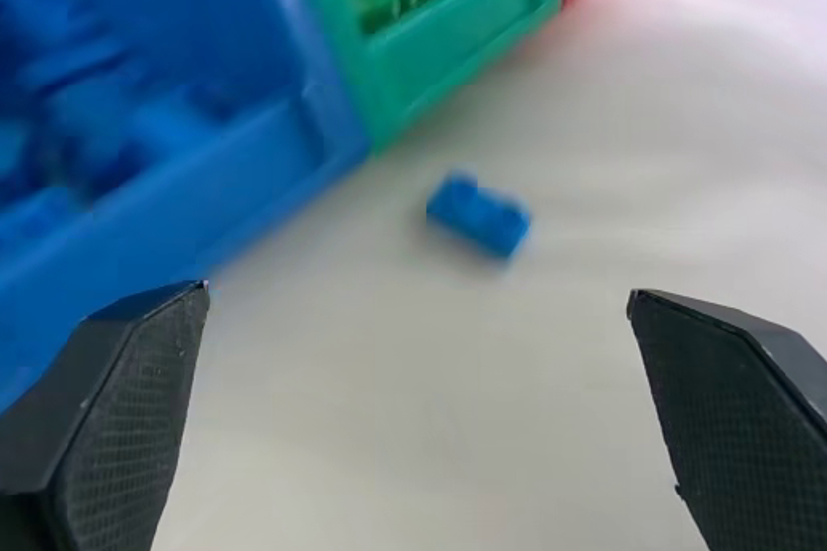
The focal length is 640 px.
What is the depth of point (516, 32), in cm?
21.6
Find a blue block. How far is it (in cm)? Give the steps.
Position in the image: (478, 213)
Endpoints: (438, 190), (521, 238)
Size in the image = √((521 − 438)² + (238 − 190)²) = 96 px
Actual size ≈ 2.9 cm
Depth = focal length × actual size / size in the image = 640 × 2.9 / 96 = 19.3 cm
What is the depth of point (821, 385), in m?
0.066
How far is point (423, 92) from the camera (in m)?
0.192
